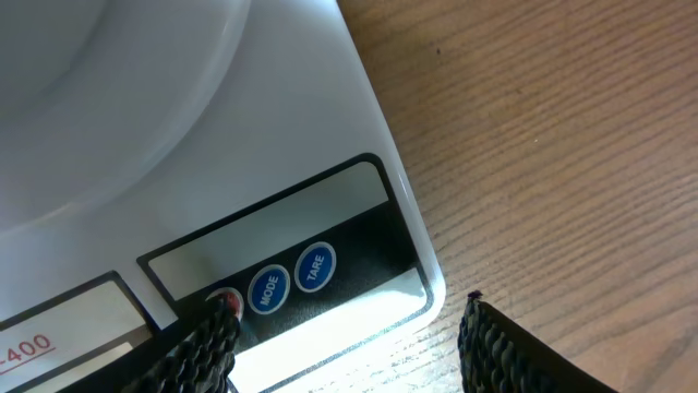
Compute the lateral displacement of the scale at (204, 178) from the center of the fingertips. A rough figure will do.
36 mm left.
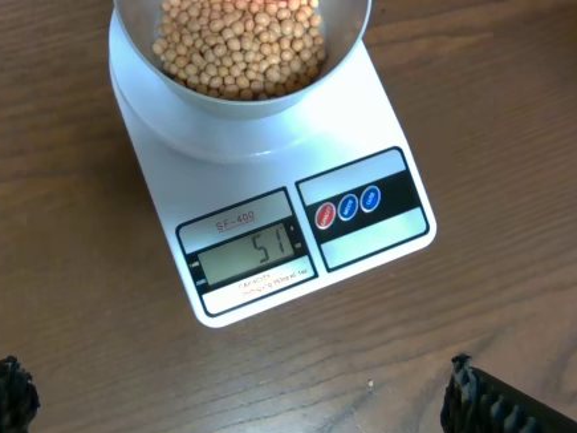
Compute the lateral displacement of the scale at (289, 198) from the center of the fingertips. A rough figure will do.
28 mm right.
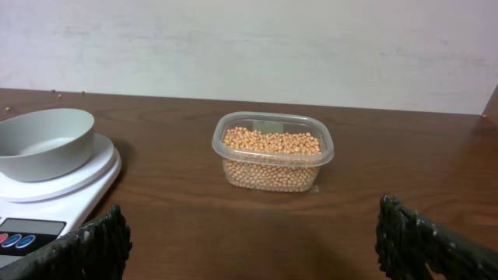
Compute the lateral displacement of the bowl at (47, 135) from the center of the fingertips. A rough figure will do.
282 mm left.
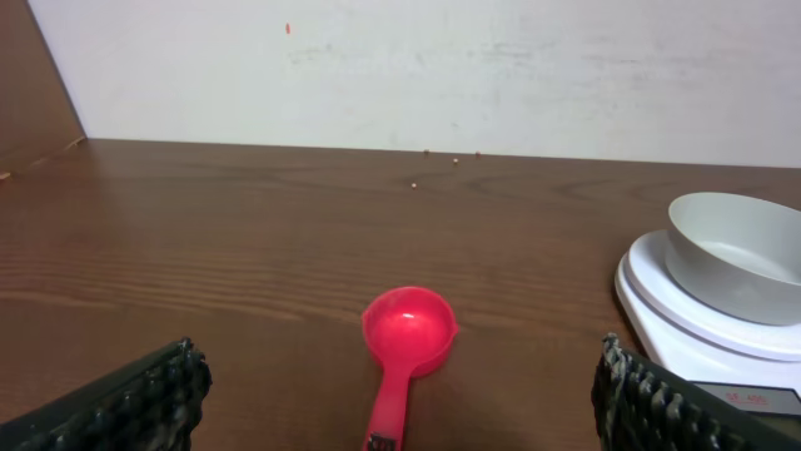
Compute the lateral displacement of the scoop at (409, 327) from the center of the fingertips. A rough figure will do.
5 mm right.
